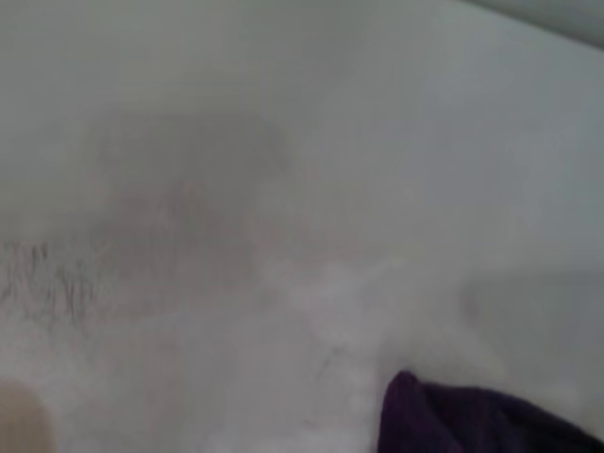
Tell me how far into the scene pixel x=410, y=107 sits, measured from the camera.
324 mm or so.
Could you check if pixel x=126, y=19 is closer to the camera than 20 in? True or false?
true
